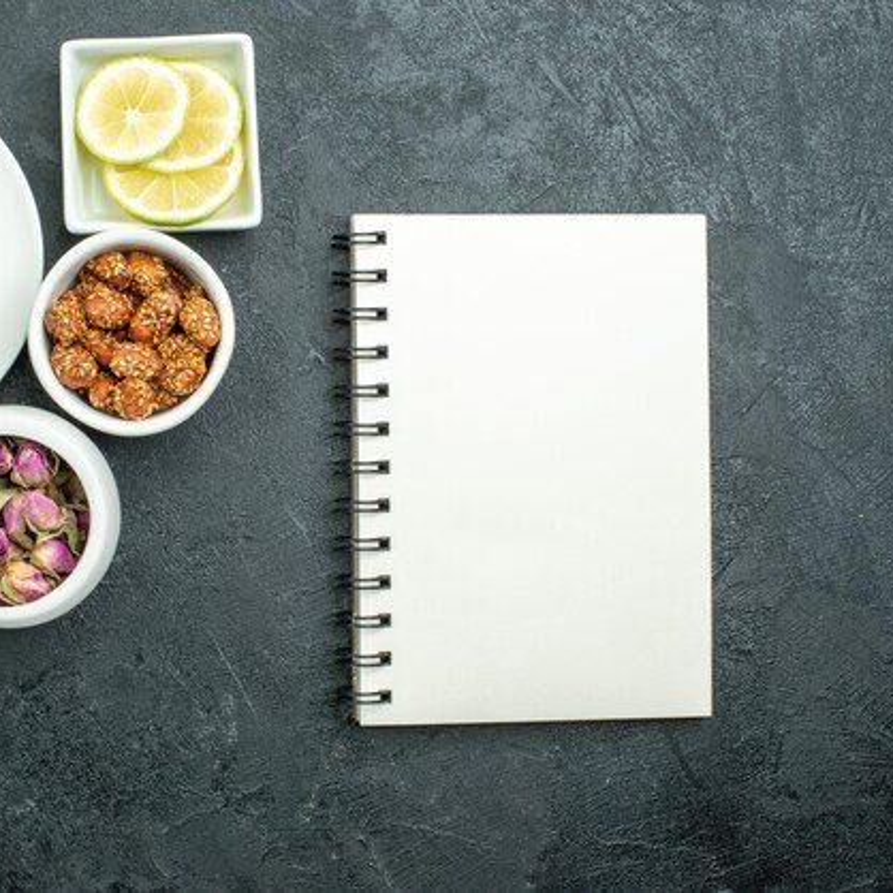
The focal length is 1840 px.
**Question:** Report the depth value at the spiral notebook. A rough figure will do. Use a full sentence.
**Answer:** The spiral notebook has a depth from the camera of 772 mm.

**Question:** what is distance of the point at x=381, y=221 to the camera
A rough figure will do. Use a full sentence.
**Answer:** The point at x=381, y=221 is at a depth of 766 mm.

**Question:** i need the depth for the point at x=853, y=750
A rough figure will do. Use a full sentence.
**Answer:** The camera depth at the point at x=853, y=750 is 796 mm.

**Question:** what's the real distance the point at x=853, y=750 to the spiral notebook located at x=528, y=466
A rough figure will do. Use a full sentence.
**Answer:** The distance of the point at x=853, y=750 from the spiral notebook located at x=528, y=466 is about 191 mm.

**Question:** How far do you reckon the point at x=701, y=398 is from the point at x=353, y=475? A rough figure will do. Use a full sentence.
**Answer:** The Euclidean distance from the point at x=701, y=398 to the point at x=353, y=475 measures 151 mm.

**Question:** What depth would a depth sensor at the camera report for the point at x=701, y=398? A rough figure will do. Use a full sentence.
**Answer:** Relative to the camera, the point at x=701, y=398 sits at a depth of 776 mm.

